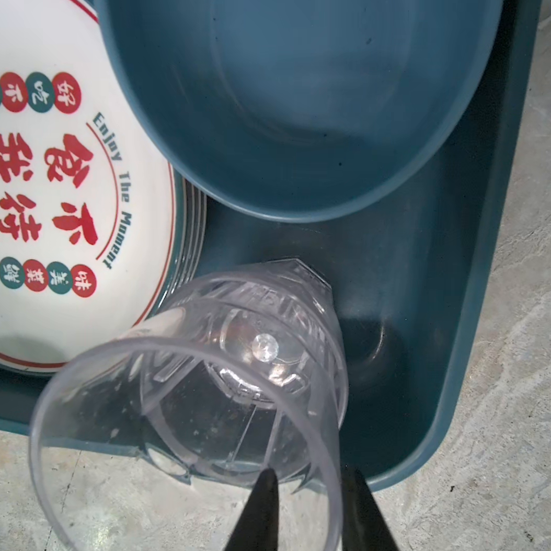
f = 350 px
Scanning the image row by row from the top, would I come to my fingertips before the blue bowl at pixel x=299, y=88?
no
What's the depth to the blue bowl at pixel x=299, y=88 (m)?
0.141
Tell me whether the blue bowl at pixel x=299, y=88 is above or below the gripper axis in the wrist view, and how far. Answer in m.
up: 0.090
